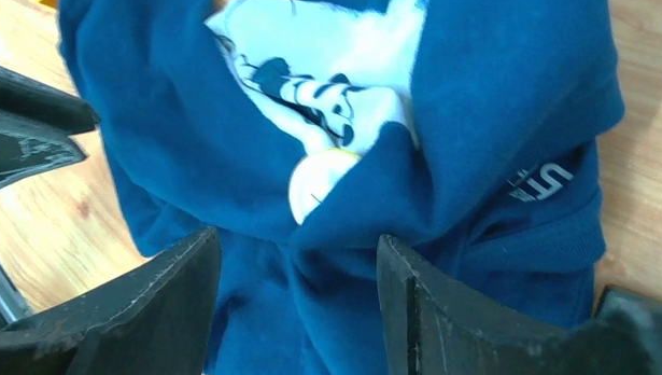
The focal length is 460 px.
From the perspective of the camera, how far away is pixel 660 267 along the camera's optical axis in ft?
0.57

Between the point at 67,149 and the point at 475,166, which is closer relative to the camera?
the point at 475,166

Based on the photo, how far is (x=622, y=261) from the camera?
0.590 ft

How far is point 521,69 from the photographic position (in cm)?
14.0

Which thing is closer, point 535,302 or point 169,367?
point 169,367

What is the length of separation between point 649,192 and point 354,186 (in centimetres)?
11.6

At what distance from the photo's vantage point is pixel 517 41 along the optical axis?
14.1 cm

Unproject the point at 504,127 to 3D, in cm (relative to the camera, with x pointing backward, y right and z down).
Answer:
(-14.3, 5.3, -1.8)

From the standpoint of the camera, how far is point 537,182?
0.564 ft

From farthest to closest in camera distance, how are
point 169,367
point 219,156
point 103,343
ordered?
point 219,156
point 169,367
point 103,343

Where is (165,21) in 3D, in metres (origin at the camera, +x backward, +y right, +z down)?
(-0.313, -0.115, -0.115)

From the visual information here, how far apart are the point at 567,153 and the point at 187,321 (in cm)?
14.2

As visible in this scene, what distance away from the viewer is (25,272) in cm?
42.3

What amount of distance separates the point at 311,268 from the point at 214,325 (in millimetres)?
106

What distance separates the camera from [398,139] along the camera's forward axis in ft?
0.51

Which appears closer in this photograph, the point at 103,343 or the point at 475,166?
the point at 103,343

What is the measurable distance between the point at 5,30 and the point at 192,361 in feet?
1.81

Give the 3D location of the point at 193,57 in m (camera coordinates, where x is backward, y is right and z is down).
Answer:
(-0.267, -0.081, -0.076)

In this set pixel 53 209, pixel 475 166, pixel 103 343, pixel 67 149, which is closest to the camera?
pixel 103 343

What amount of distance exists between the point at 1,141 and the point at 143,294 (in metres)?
0.12

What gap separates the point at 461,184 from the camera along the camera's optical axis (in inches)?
5.84

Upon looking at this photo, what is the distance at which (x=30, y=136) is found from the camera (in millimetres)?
169

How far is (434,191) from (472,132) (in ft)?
0.07
